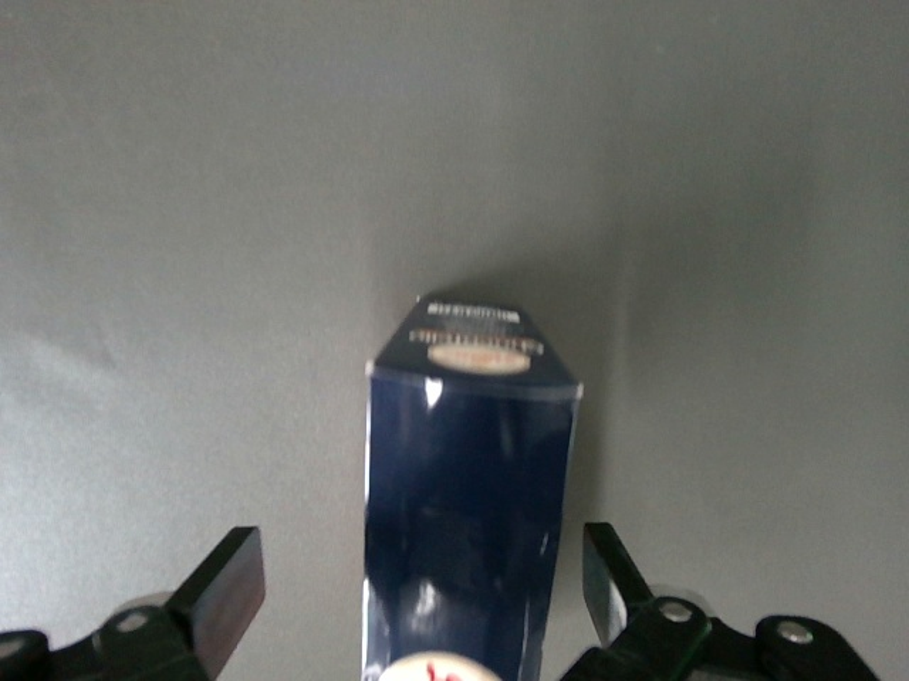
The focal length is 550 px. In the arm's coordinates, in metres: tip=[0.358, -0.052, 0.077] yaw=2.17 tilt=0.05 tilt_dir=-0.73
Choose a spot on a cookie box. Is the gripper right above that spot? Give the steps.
Cookie box: pixel (469, 497)
Spot straight below the gripper: (417, 524)
Error right in the image ≈ 0.017 m
Error up in the image ≈ 0.033 m
Image right, in the arm's axes = (cos(yaw), sin(yaw)) = (cos(2.17), sin(2.17)) = (-0.564, 0.826)
Image up, in the arm's axes = (-sin(yaw), cos(yaw)) = (-0.826, -0.564)
Move = error right * image right + error up * image up = 0.017 * (-0.564, 0.826) + 0.033 * (-0.826, -0.564) = (-0.037, -0.005) m
Target = tip + move = (0.358, -0.052) + (-0.037, -0.005) = (0.321, -0.057) m
Length of the move = sqrt((-0.037)^2 + (-0.005)^2) = 0.037 m
Lined up (within 0.02 m)? 0.037 >= 0.02, so no
